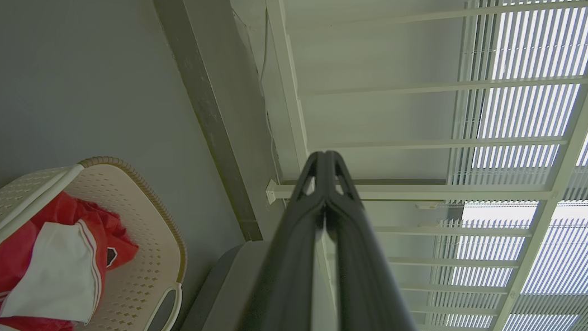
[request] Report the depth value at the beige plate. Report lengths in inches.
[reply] The camera can't see the beige plate from here.
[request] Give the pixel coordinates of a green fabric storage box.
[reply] I can't find the green fabric storage box in this picture.
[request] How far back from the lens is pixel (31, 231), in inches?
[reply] ~14.0 inches.
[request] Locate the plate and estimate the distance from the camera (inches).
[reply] The camera can't see the plate from here.
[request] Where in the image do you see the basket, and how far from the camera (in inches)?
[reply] (146, 216), 18.6 inches
